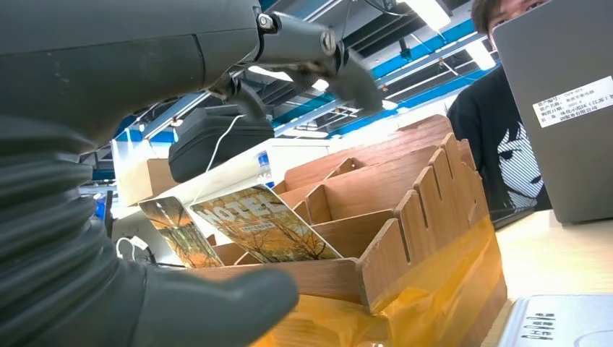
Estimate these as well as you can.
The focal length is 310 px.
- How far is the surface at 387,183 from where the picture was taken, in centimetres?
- About 23.3 cm from the camera.
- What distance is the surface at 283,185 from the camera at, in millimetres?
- 342 mm or so.
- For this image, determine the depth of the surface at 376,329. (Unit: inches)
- That's 4.4 in.
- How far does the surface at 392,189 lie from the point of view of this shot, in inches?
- Roughly 9.1 in.
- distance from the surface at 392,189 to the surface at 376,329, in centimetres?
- About 13.4 cm apart.
